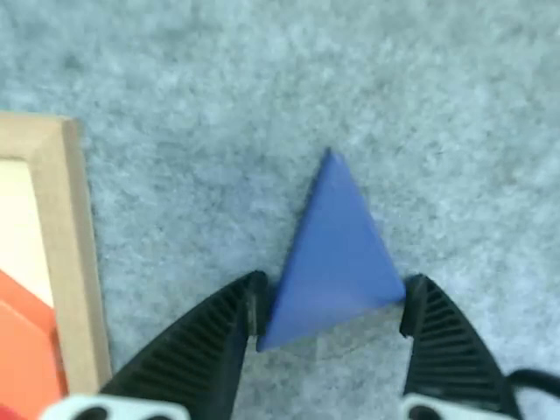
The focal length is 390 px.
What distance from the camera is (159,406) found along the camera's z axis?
7.3cm

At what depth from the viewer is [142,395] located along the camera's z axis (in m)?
0.08

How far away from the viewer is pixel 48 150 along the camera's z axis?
0.10 meters

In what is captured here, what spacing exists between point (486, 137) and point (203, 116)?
72 mm

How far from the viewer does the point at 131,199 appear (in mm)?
109

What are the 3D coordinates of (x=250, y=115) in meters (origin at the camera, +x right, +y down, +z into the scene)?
(-0.010, -0.024, 0.100)

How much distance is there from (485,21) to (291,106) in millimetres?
48

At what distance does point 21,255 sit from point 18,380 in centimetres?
4.2

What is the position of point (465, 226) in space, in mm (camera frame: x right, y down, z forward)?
(49, 4, 110)

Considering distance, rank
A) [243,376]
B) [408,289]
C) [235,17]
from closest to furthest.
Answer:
1. [235,17]
2. [408,289]
3. [243,376]

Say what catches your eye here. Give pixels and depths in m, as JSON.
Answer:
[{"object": "blue triangle", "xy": [337, 253], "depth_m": 0.104}]

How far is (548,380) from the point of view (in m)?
0.13

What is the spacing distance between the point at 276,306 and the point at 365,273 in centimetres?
2.6

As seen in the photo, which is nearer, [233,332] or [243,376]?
[233,332]

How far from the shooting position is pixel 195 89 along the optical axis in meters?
0.10

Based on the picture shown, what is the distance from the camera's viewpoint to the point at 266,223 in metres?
0.11

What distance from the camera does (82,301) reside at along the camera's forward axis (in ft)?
0.37

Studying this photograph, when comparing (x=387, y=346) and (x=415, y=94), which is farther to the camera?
(x=387, y=346)
